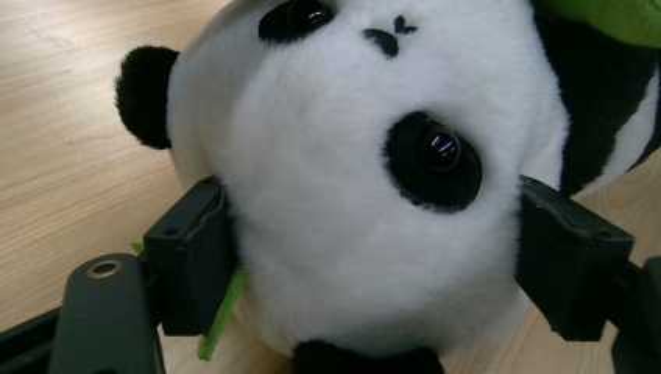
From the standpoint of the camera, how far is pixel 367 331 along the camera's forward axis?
7.2cm

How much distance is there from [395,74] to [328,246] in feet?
0.119

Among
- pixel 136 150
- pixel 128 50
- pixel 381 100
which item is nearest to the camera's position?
pixel 381 100

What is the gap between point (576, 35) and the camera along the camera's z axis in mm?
77

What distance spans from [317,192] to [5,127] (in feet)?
0.624

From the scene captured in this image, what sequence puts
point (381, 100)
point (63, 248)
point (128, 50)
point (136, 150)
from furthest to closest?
point (128, 50) → point (136, 150) → point (63, 248) → point (381, 100)

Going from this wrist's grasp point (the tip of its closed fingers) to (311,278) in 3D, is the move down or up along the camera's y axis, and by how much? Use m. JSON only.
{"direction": "down", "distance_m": 0.017}

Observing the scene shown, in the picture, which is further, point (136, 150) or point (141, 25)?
point (141, 25)

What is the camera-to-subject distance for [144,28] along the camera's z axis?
0.237m

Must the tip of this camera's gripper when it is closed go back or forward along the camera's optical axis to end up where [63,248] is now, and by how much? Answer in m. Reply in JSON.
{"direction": "forward", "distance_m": 0.024}

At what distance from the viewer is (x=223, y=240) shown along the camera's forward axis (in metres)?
0.076

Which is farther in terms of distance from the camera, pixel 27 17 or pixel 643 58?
pixel 27 17

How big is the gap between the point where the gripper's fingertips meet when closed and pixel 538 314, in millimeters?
111

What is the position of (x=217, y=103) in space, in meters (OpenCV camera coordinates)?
(-0.026, -0.019, 0.078)

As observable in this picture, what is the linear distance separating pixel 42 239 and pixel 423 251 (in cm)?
15.2

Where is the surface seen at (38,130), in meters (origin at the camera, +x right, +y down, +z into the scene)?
(-0.147, -0.029, 0.169)

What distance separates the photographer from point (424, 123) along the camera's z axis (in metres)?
0.067

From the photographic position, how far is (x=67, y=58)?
205mm

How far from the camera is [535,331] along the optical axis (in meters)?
0.149

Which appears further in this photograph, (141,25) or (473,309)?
(141,25)

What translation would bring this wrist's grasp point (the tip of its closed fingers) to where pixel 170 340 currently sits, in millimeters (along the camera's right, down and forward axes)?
(-68, 54, 11)

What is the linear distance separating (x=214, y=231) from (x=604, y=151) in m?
0.099

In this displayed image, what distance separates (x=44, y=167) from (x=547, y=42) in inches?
7.90

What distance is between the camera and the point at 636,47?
75mm

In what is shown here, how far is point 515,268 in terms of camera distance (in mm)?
75

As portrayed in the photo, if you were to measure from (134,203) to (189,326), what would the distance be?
108 millimetres

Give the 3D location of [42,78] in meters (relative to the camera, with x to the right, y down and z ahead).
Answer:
(-0.164, -0.062, 0.191)
